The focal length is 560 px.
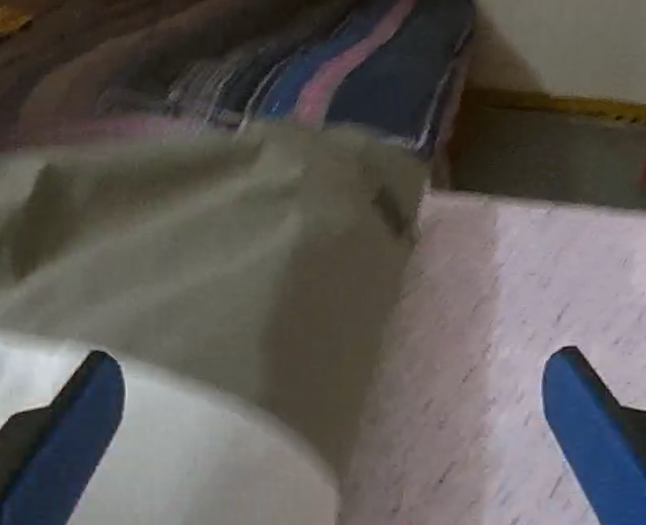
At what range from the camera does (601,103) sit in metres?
2.32

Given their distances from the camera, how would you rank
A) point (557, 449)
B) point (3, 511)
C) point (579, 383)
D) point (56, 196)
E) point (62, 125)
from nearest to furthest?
point (3, 511)
point (579, 383)
point (557, 449)
point (56, 196)
point (62, 125)

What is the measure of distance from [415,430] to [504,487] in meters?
0.06

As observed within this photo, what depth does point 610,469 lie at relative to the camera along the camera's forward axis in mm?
80

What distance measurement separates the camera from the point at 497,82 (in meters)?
2.44

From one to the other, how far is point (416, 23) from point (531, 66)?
33.49 inches

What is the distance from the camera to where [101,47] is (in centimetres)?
187.5

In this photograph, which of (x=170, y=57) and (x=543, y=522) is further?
(x=170, y=57)

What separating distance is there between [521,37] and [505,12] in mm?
140

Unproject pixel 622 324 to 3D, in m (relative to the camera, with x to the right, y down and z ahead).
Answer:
(0.190, 0.044, 0.322)

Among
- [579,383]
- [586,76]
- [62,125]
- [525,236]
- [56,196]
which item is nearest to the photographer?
[579,383]

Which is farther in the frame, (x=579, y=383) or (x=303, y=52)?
(x=303, y=52)

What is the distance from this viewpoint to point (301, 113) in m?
1.29

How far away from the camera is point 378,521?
241mm

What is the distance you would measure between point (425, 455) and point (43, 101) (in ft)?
5.67

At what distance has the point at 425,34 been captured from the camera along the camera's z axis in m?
1.66

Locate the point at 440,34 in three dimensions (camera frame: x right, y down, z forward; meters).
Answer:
(0.379, -0.724, 1.666)

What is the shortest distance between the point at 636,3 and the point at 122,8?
2.50m

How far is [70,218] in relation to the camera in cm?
29.7

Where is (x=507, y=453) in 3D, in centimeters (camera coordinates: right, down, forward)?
(9.2, 9.8, 26.2)

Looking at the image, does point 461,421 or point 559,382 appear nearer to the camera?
point 559,382

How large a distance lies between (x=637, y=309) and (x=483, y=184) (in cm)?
165.3

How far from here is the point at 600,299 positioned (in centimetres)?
34.5
